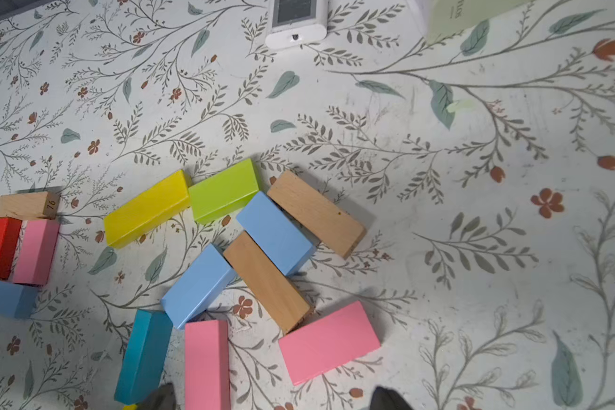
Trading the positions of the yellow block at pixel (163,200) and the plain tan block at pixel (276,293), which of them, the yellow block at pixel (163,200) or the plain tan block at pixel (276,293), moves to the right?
the yellow block
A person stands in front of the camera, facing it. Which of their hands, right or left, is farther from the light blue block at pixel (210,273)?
left
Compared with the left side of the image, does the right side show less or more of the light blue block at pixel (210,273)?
less
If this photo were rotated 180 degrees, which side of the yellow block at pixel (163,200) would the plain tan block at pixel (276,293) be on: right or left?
left
